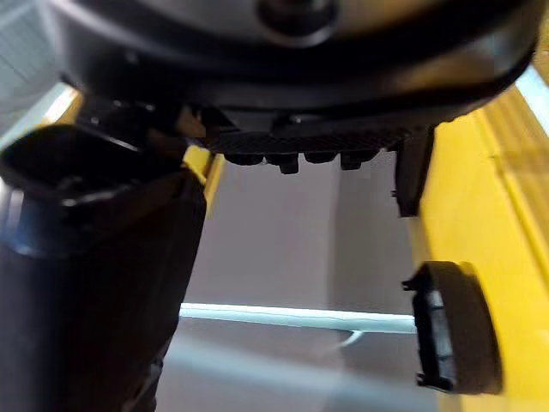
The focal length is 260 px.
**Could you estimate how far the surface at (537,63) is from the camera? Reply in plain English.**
The surface at (537,63) sits 21.5 cm from the camera.

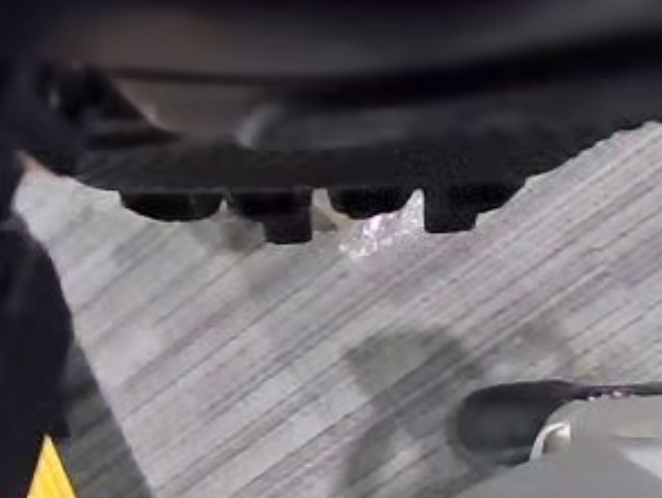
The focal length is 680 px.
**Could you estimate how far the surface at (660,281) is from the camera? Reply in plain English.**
The surface at (660,281) sits 59.3 cm from the camera.

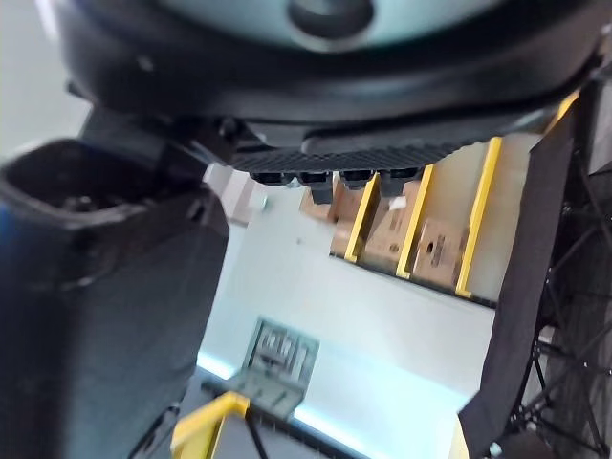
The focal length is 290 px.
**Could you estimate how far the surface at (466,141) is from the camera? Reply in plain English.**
The surface at (466,141) sits 5.9 cm from the camera.

